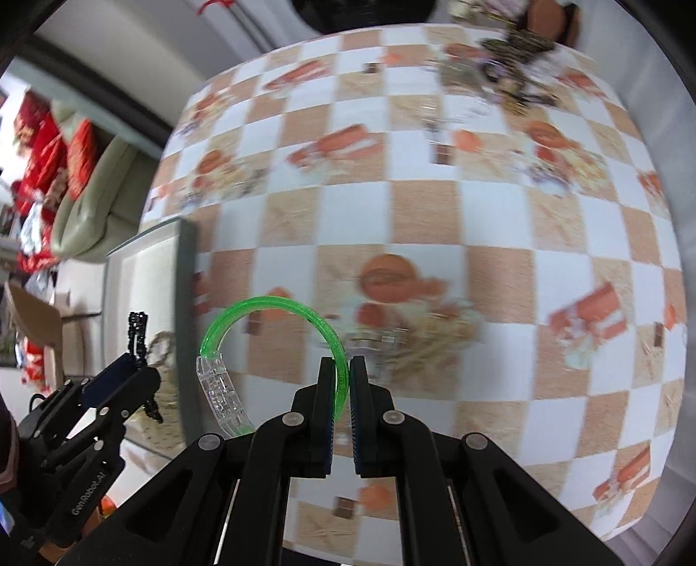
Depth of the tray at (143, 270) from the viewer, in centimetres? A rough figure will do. 32 cm
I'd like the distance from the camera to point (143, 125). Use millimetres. 657 mm
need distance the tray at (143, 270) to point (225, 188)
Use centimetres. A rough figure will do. 18 cm
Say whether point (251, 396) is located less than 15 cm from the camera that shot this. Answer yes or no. No
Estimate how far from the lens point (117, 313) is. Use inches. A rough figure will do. 13 in
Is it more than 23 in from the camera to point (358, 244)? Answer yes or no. No
